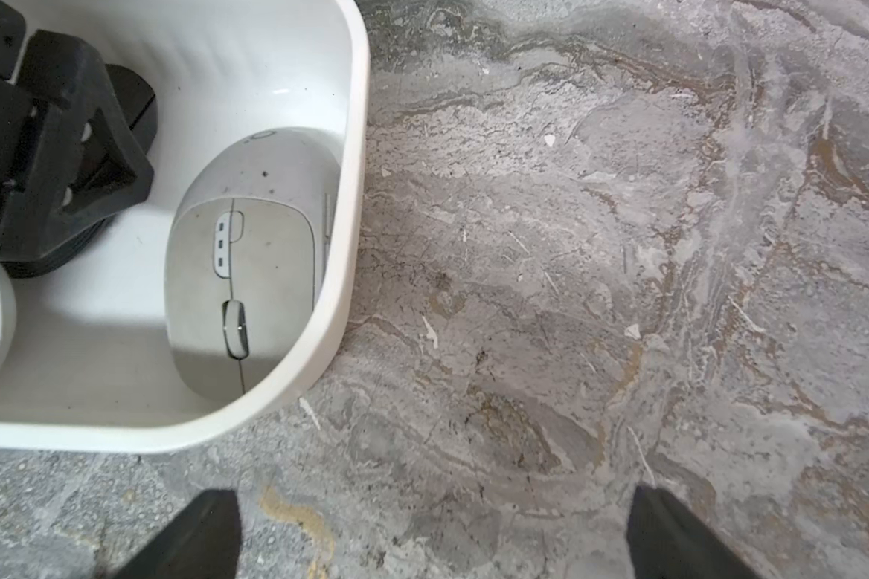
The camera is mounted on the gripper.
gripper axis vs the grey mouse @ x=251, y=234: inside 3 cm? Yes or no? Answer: No
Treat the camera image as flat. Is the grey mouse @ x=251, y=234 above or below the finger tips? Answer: In the camera image, the grey mouse @ x=251, y=234 is above the finger tips.
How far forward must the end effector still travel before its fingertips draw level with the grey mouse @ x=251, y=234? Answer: I'd say 0.10 m.
